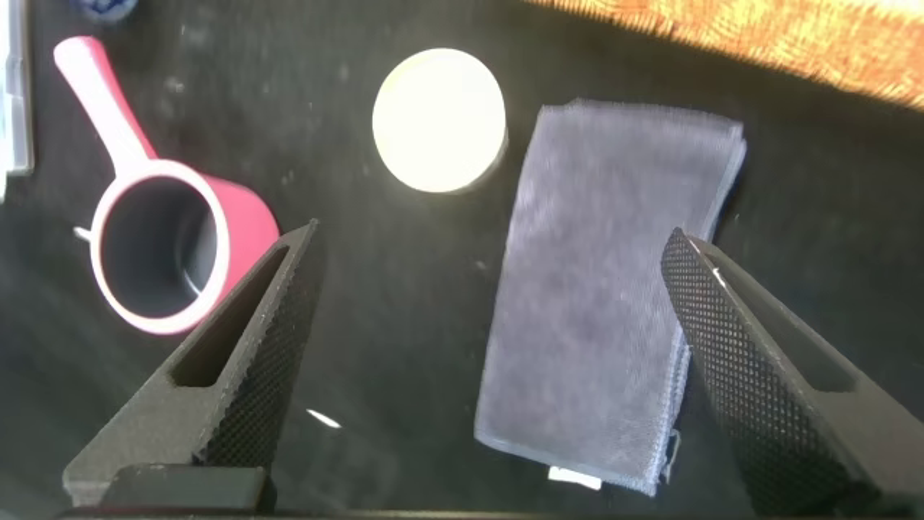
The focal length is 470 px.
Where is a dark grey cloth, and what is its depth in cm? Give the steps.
Position in the image: (630, 168)
Opposite edges: (555, 464), (647, 106)
Span in pixels = sqrt((647 - 555)^2 + (464 - 106)^2) = 370 px
Real span ≈ 17.9 cm
Distance from the camera = focal length * real span / span in pixels = 470 * 17.9 / 370 = 22.7 cm
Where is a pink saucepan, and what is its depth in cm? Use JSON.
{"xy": [184, 230], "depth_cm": 29.6}
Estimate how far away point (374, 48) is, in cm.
27.3
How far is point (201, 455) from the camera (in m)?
0.067
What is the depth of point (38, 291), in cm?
33.4
